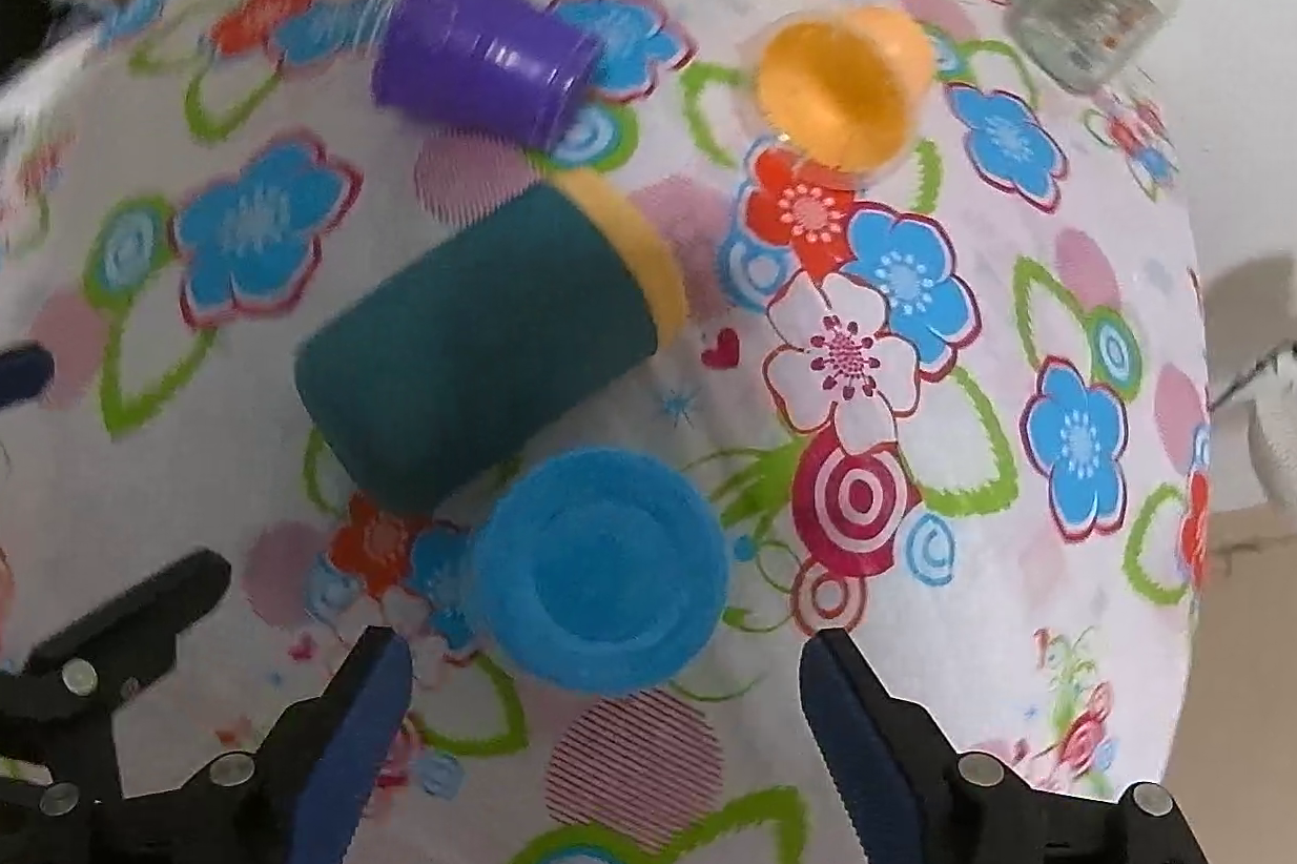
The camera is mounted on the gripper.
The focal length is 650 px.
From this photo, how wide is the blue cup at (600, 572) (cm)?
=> 5.3 centimetres.
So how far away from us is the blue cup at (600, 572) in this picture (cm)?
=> 13.5 centimetres.
